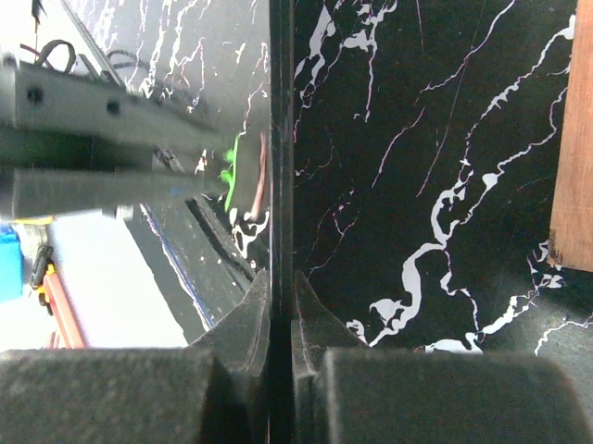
<question>As seen in the photo, which lies farther from the camera: pixel (401, 339) or pixel (160, 226)?</question>
<answer>pixel (160, 226)</answer>
<question>As seen in the photo, which lies farther from the camera: pixel (56, 81) or pixel (222, 22)?</question>
<answer>pixel (222, 22)</answer>
<question>As seen in the photo, which lies farther from the camera: pixel (344, 332) or pixel (574, 135)?</question>
<answer>pixel (574, 135)</answer>
<question>How far from the camera would you say pixel (170, 267) is? Use centimetres.</question>
<answer>43.9 cm</answer>
<question>dist pixel (574, 135) to pixel (170, 267)? Use centimetres.</question>
<answer>38.4 cm</answer>
